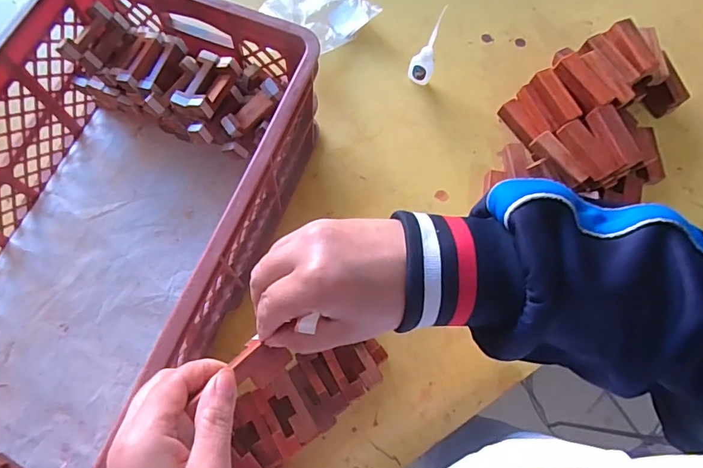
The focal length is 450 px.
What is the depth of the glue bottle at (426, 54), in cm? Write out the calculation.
Opposite edges: (443, 8), (426, 85)
True size ≈ 10.6 cm
Size in the image = √((443 − 426)² + (85 − 8)²) = 79 px
Depth = focal length × true size ÷ size in the image = 450 × 10.6 ÷ 79 = 60.4 cm
